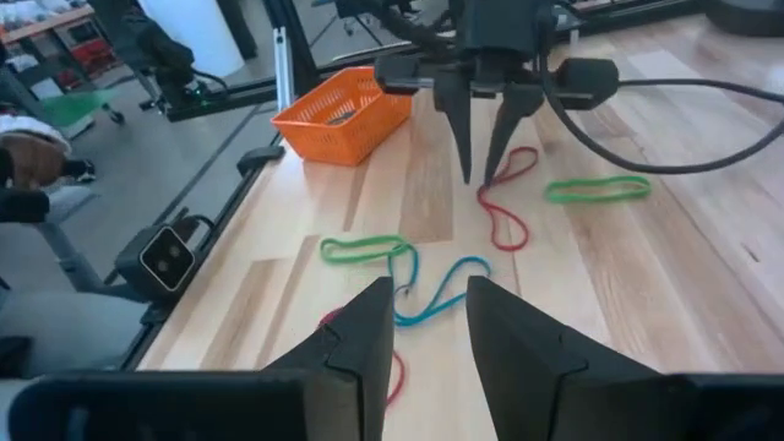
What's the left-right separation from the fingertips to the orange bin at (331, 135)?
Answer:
Estimate: 2.9in left.
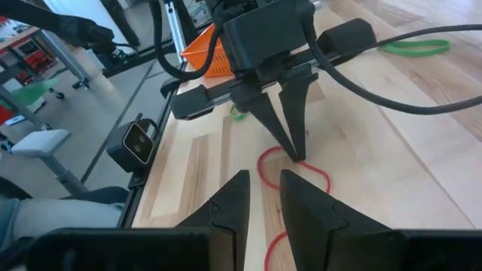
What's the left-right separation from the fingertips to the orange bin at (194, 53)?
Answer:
Estimate: 3.5in left.
